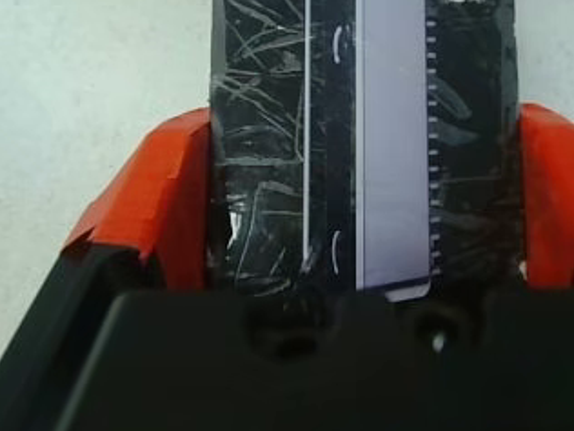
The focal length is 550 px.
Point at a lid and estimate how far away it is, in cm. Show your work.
Location: (358, 60)
Opposite edges: (215, 28), (513, 28)
Size in pixels = 513 - 215 = 298 px
Physical size ≈ 6.0 cm
Depth = focal length · physical size / size in pixels = 550 · 6.0 / 298 = 11.1 cm
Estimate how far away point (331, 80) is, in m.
0.107
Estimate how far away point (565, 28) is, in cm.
16.3
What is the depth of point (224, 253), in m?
0.103
